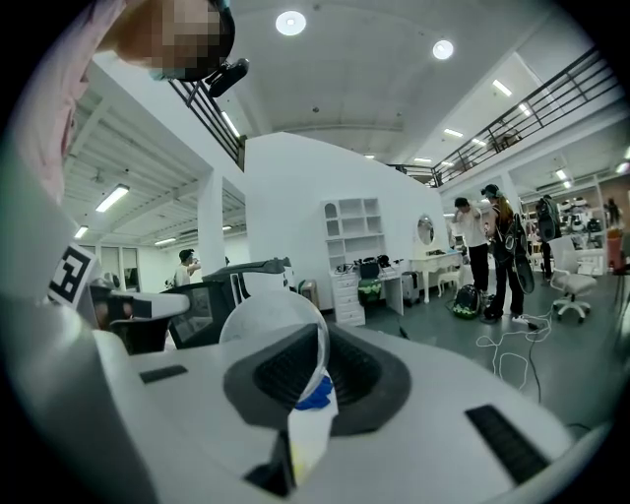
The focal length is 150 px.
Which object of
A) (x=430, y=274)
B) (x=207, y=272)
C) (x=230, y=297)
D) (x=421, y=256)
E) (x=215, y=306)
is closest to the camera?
(x=215, y=306)

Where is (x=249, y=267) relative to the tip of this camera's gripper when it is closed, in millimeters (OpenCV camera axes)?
(-560, 77, 976)

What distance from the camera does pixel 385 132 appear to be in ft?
15.78

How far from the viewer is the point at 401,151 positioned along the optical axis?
5086 mm

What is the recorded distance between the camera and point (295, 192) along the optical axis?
240.8 centimetres

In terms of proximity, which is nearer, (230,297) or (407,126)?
(230,297)

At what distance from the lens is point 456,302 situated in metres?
1.49

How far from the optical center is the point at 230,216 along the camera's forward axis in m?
3.54

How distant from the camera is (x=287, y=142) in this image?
7.993ft

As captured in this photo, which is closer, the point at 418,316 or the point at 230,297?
the point at 230,297

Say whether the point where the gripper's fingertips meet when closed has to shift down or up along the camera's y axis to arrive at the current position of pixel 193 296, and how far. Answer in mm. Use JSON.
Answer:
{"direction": "down", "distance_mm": 252}

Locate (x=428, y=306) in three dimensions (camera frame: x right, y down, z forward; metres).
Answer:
(1.648, 0.869, 1.926)

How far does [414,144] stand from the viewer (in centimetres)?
446.8

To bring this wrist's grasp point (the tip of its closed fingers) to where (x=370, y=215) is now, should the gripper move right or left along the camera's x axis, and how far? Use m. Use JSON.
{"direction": "right", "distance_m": 0.784}

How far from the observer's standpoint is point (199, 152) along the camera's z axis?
120.0cm

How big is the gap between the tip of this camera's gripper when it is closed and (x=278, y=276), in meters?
1.16

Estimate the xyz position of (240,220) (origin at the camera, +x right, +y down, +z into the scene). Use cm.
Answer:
(-235.3, -88.6, 391.1)

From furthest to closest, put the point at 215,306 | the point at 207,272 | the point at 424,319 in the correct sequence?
the point at 424,319 > the point at 207,272 > the point at 215,306

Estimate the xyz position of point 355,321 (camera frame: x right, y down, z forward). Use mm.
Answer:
(451, 951, 1852)

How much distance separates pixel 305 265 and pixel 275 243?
62.4 centimetres

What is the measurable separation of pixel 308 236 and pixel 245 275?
1464 millimetres

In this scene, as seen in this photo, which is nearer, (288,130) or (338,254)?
(338,254)

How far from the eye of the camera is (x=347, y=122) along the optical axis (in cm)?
465.1

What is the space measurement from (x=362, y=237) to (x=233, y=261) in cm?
410.0

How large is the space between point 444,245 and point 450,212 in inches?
122.31

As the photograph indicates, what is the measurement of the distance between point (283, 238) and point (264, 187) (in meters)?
0.99

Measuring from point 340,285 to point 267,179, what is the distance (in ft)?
7.14
